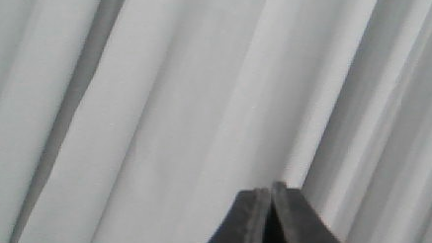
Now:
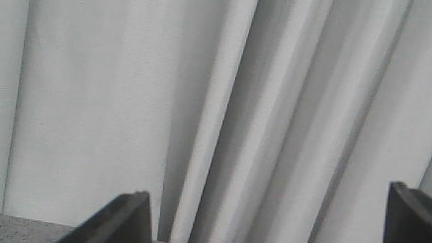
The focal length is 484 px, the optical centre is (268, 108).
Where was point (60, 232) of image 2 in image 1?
out of view
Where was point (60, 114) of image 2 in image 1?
[137, 222]
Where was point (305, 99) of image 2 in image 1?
[353, 238]
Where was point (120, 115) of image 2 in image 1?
[189, 227]
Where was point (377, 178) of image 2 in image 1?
out of view
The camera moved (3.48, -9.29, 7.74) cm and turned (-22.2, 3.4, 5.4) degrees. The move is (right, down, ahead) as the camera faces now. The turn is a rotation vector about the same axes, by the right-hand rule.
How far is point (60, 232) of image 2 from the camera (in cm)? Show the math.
Same point in image 1: out of view, so can't triangulate
Estimated depth ~ 59.6 cm
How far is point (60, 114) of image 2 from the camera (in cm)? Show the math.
Same point in image 1: (137, 222)
Lens distortion: small
Corrected for the turn = (137, 222) rotated by (22.2, -3.4, -5.4) degrees = (111, 46)
Disparity in y = 46 - 114 = -68 px
Pixels from centre = 46 - 108 = -62 px
Depth = (focal length * move down - pixels from centre * move ahead) / disparity = (484 * (-9.29) - (-62) * 7.74) / (-68) = (-4496.36 - (-479.88)) / (-68) = -4016.48 / (-68) = 59.1 cm
